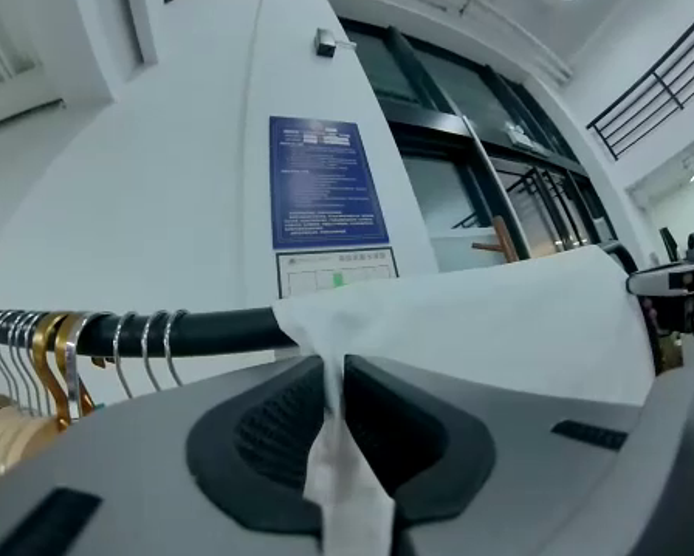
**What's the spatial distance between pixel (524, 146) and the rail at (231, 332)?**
Roughly 2.46 m in a straight line.

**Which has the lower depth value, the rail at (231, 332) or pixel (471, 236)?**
That would be the rail at (231, 332).

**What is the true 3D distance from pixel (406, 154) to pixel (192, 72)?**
Looks like 1.22 m.

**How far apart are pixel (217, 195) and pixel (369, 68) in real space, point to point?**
2.10 m or so.

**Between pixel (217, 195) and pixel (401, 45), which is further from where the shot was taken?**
Pixel (401, 45) is the farther one.

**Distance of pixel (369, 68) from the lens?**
Approximately 1.63 m.

